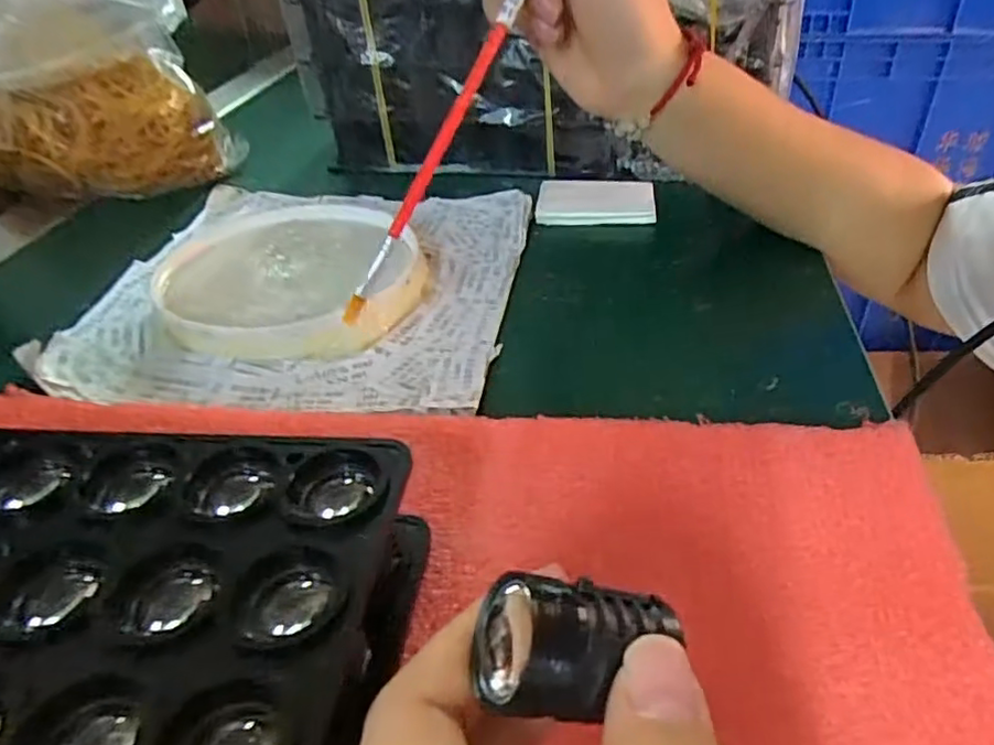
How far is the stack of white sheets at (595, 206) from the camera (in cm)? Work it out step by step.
Edge pixels: (535, 203), (656, 203)
Actual size: about 7.6 cm
Apparent size = 656 - 535 = 121 px
Focal length: about 670 px
Depth = focal length * actual size / apparent size = 670 * 7.6 / 121 = 42.1 cm
